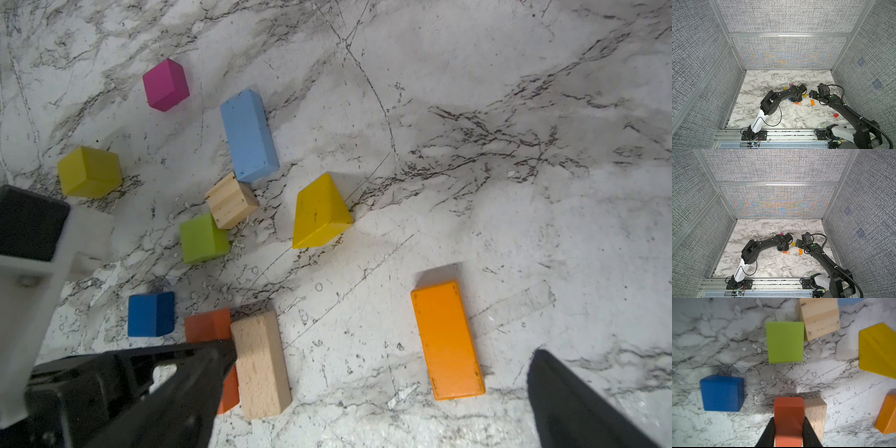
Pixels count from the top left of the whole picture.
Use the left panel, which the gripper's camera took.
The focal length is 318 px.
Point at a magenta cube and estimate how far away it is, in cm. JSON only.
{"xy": [165, 84], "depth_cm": 26.5}
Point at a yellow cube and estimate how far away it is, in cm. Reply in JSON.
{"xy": [89, 171], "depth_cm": 26.2}
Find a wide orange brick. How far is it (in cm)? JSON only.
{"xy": [449, 340], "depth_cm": 18.2}
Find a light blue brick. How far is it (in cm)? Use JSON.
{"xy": [249, 136], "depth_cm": 23.6}
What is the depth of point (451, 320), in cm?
18.2
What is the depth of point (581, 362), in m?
0.174
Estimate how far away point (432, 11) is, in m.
0.222
